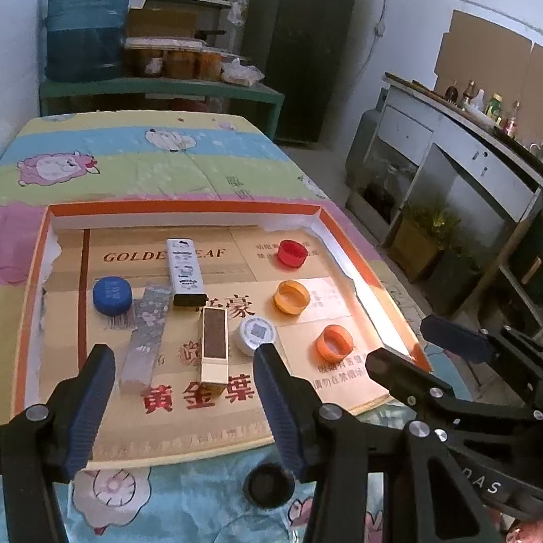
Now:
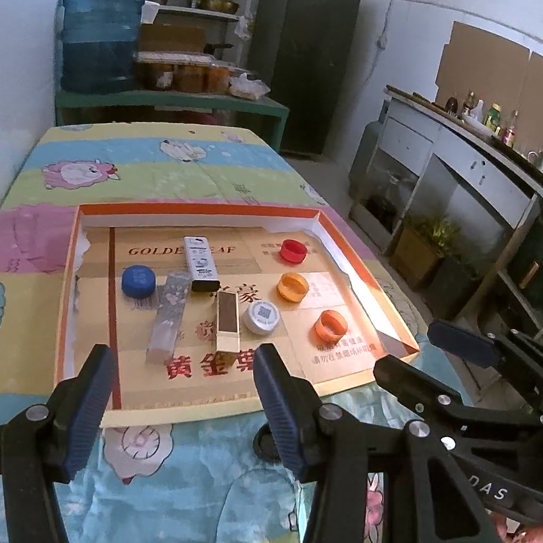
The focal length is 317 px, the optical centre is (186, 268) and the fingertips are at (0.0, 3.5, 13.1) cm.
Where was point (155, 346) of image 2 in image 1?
[127, 378]
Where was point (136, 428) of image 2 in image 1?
[109, 472]
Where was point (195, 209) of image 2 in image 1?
[182, 206]
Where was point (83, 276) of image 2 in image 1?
[50, 289]
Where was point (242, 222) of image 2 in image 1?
[234, 221]
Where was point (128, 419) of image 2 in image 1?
[100, 461]
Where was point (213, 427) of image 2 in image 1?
[197, 470]
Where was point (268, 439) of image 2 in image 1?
[260, 478]
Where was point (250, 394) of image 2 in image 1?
[240, 429]
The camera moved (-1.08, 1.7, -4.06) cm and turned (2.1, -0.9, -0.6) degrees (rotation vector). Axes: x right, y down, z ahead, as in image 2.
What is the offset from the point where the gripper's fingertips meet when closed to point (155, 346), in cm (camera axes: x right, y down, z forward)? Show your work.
Same point in image 1: (127, 378)
Lens distortion: too large to triangulate
Estimated depth: about 21.6 cm
Right of the camera = (x - centre x) * depth / focal length = (155 - 186) * 21.6 / 317 = -2.1 cm
Down from the camera = (y - centre y) * depth / focal length = (346 - 268) * 21.6 / 317 = 5.3 cm
Offset = (right, down, depth) - fingertips = (-2.1, 5.3, 21.6) - (0.0, 3.5, 13.1) = (-2.1, 1.8, 8.5) cm
If I closed now, would that point be between the fingertips? no
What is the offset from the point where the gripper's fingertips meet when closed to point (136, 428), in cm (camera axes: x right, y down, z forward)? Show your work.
Same point in image 1: (109, 472)
Lens distortion: too large to triangulate
Estimated depth: about 18.9 cm
Right of the camera: about -3.3 cm
Down from the camera: about 10.6 cm
Offset = (right, down, depth) - fingertips = (-3.3, 10.6, 18.9) - (0.0, 3.5, 13.1) = (-3.3, 7.1, 5.8) cm
If I closed now, would that point be between the fingertips? no
